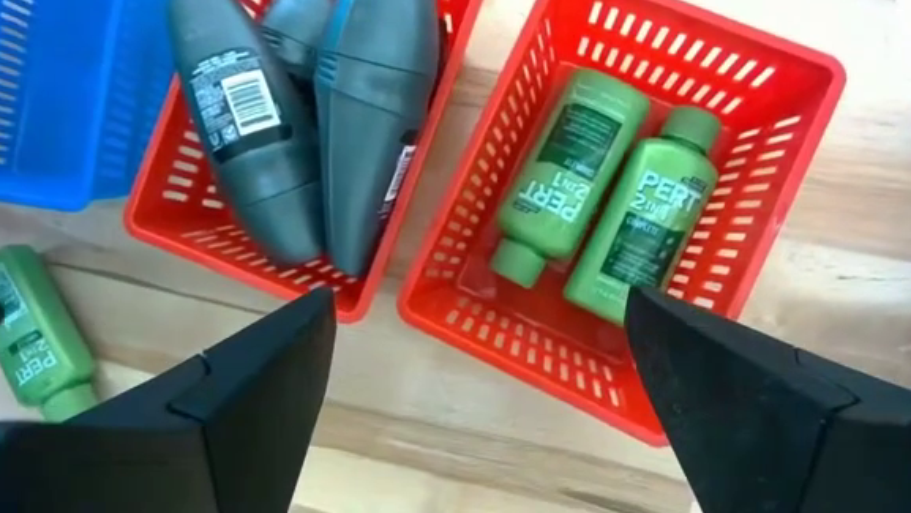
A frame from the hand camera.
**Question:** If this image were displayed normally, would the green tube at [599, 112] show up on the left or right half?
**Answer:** right

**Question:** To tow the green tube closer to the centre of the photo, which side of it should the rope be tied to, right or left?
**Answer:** left

